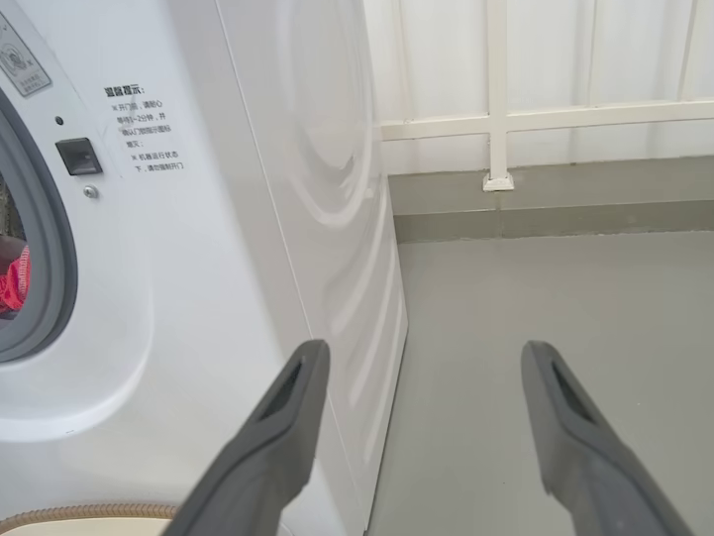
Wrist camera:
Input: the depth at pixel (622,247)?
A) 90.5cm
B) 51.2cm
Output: A
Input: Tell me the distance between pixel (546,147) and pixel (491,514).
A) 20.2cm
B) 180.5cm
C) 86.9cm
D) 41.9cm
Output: C
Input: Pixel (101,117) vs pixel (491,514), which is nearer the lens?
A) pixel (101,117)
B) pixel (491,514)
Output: A
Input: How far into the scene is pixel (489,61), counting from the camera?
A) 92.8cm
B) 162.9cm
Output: A
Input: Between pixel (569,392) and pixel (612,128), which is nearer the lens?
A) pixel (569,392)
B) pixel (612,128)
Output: A
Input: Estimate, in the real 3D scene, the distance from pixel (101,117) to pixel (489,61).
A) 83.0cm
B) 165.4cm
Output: A
